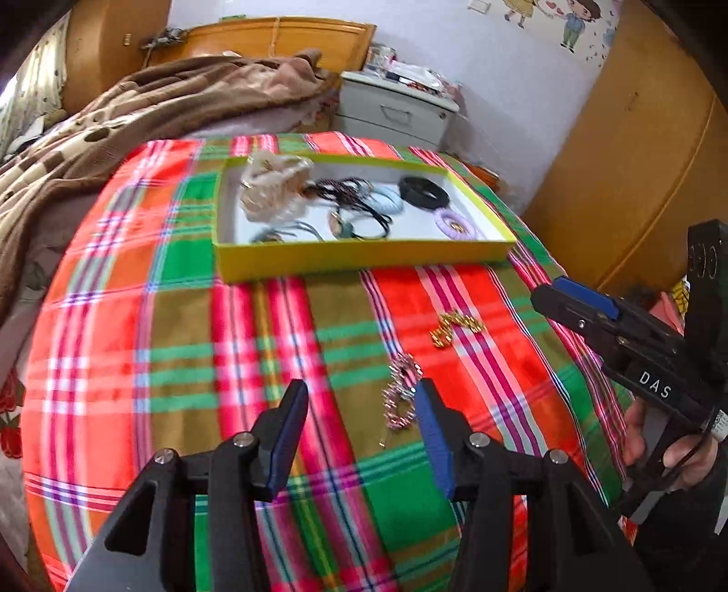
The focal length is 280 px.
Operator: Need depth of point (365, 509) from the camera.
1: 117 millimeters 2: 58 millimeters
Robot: 1
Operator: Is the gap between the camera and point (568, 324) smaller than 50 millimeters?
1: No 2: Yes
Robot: 1
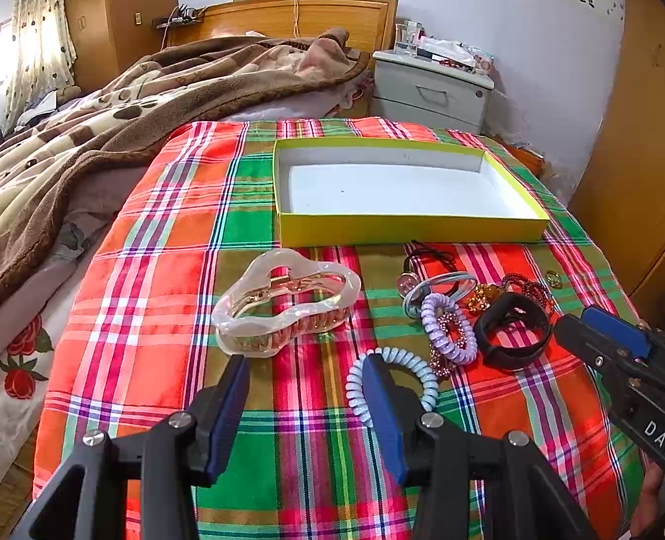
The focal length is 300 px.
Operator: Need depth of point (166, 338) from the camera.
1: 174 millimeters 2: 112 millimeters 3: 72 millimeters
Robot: 1
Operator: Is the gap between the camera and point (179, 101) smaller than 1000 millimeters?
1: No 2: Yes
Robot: 2
